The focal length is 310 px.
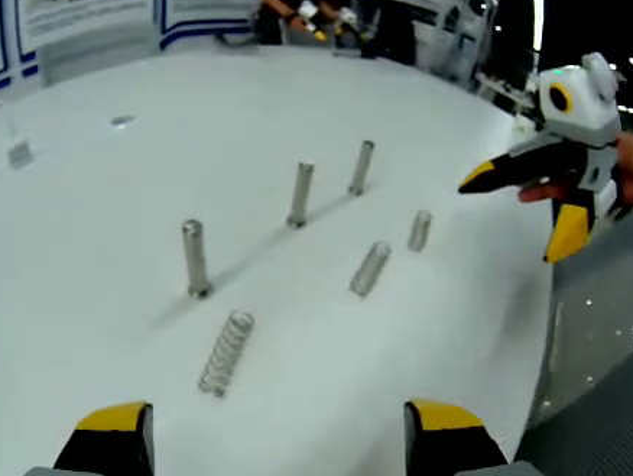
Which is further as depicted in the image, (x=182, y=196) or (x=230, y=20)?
(x=230, y=20)

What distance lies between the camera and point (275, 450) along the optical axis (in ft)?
0.42

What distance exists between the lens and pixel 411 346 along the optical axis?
7.64 inches

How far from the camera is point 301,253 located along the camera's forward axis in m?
0.24

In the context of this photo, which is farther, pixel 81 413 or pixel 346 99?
pixel 346 99

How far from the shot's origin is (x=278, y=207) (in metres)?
0.28

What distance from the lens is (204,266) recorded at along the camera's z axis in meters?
0.18

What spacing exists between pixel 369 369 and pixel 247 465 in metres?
0.09

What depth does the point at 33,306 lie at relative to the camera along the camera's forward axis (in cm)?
14.6

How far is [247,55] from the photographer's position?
0.88 meters

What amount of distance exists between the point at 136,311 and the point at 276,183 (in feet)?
0.61

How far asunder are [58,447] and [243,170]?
0.974 ft

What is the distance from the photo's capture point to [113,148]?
314 millimetres

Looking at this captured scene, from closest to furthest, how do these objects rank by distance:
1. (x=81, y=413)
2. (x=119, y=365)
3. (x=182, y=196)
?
(x=81, y=413), (x=119, y=365), (x=182, y=196)

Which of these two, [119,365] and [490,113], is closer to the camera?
[119,365]

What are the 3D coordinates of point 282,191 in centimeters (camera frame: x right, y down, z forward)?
(-3.3, -4.5, 29.6)

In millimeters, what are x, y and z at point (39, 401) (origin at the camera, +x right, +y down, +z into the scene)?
(-159, 94, 104)

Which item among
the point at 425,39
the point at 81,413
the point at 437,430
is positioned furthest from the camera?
the point at 425,39

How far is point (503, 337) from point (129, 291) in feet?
0.96

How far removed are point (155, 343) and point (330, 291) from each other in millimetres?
123

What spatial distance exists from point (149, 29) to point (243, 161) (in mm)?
893

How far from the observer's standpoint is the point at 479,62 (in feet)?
9.33

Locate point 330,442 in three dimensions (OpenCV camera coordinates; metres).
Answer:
(0.011, 0.108, 0.138)
